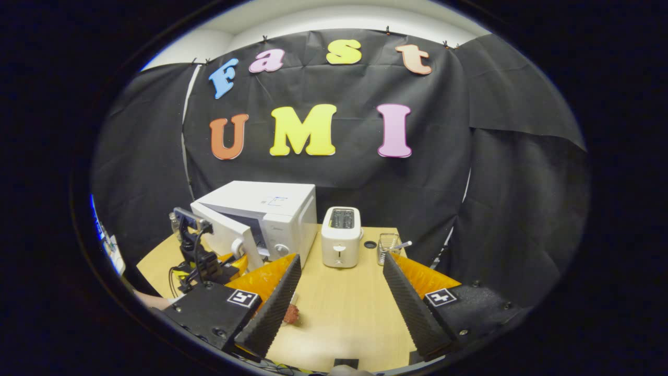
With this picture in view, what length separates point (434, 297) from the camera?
0.061m

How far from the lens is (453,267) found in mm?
676

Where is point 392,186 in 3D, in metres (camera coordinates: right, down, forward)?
(0.280, -0.038, 0.799)

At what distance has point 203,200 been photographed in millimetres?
475

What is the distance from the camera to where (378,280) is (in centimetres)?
45.9

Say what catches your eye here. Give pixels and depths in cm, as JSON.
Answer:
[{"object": "microwave", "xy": [284, 209], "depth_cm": 45.1}]

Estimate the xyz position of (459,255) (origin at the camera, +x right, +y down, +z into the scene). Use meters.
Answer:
(0.675, 0.387, 0.656)

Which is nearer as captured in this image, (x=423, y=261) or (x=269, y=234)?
(x=269, y=234)

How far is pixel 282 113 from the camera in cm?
76.6

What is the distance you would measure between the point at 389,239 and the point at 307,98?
84.4cm

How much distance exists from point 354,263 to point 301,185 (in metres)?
0.386

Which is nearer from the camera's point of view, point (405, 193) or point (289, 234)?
point (289, 234)

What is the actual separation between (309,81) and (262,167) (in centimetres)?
60.8

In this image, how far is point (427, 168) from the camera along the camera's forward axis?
742 mm

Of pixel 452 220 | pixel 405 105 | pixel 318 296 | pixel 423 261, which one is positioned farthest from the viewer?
pixel 423 261

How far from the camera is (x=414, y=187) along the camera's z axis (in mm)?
781

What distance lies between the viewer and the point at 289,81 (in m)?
0.688

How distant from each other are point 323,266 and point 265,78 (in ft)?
3.718
